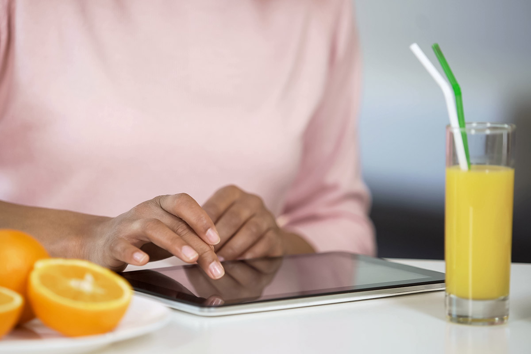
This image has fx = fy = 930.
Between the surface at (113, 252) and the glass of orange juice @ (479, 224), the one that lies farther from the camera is the surface at (113, 252).
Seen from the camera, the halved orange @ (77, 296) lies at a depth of 59.2 cm.
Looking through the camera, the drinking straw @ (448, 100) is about 67.4 cm away.
